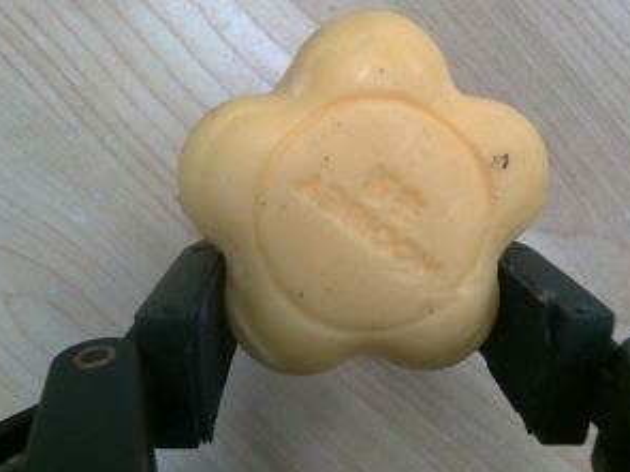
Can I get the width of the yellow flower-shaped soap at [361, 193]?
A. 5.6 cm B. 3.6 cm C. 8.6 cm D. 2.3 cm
A.
